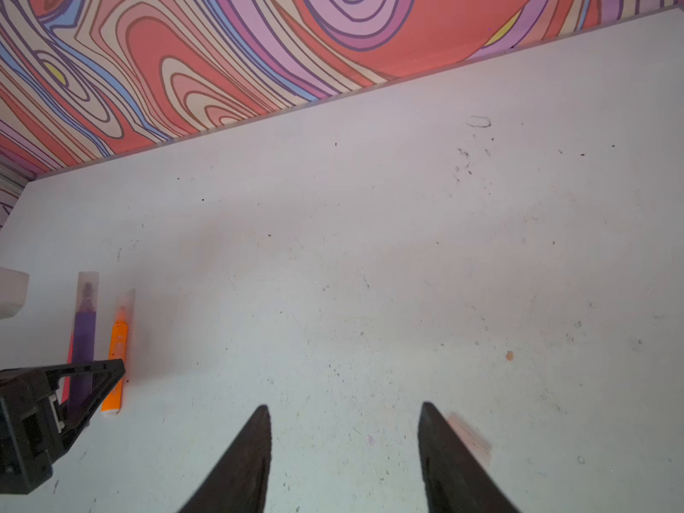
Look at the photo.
(1) Quick one: depth of the bare table @ 523,266? Roughly is fine.
Solution: That's 0.28m.
(2) Do you think the surface at 396,265 or the surface at 65,162 is closer to the camera?
Solution: The surface at 396,265 is nearer.
(3) Is the surface at 667,461 nearer the camera than the surface at 647,237 is?
Solution: Yes
(4) How long would a straight line from the surface at 667,461 to the bare table @ 523,266 be? Roughly is fine.
Solution: I get 0.16m.
(5) what depth is the surface at 615,197 at
Roughly is fine.
Solution: That's 0.29m.
